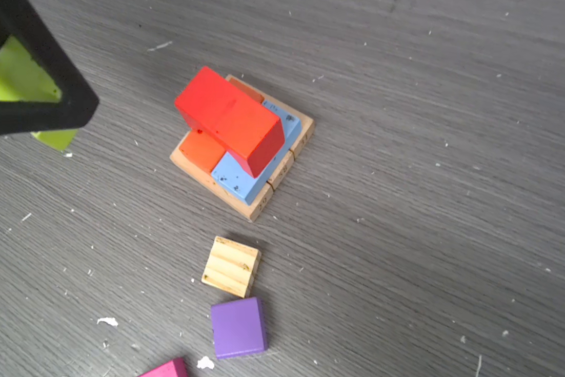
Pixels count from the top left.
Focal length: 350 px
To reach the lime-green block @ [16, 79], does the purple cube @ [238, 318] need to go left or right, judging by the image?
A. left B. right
A. left
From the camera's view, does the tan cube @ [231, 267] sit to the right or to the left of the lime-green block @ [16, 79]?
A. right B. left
A. right
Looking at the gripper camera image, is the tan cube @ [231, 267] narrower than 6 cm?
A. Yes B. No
A. Yes
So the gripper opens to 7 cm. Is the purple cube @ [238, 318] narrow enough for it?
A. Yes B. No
A. Yes
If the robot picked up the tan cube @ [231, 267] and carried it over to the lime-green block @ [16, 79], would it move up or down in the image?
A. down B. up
B. up
